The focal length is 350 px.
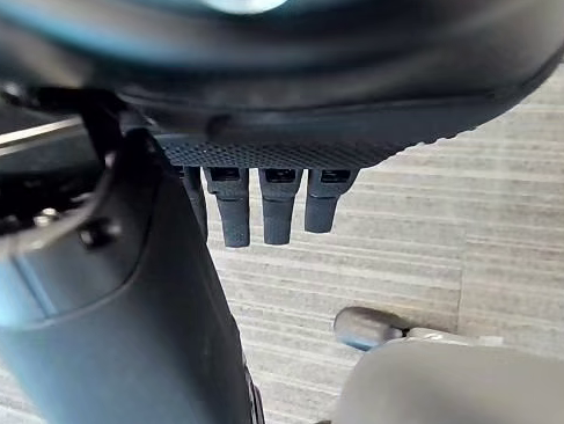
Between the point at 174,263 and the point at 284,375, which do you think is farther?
the point at 284,375

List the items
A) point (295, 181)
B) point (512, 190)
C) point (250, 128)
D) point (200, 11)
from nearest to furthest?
point (200, 11), point (250, 128), point (295, 181), point (512, 190)

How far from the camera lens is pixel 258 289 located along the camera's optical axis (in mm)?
636

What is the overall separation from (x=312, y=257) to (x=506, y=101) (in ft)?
1.834

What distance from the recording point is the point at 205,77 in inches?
2.05

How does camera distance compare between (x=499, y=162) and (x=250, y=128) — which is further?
(x=499, y=162)

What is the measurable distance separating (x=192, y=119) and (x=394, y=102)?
0.036 metres

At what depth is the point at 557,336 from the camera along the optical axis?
53.7 centimetres

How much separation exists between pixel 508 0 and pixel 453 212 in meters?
0.575

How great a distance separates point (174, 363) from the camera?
5.9 centimetres

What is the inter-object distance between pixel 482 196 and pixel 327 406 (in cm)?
43.0

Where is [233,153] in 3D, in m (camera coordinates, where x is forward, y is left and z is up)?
(0.077, 0.011, 0.013)

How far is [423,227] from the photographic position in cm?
58.3

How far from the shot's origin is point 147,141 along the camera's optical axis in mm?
60

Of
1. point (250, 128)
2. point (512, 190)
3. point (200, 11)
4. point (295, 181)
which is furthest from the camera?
point (512, 190)

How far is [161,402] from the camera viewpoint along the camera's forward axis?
6.0 centimetres

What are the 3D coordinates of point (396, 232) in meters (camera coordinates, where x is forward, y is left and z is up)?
(0.589, -0.188, -0.033)

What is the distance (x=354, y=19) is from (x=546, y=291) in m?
0.642

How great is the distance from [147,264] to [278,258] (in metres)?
0.584

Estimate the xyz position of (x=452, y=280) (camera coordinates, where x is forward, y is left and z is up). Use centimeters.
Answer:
(56.8, -26.6, -10.8)

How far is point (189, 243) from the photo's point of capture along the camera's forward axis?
63 millimetres

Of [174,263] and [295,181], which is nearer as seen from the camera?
[174,263]

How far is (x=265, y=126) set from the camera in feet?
0.215
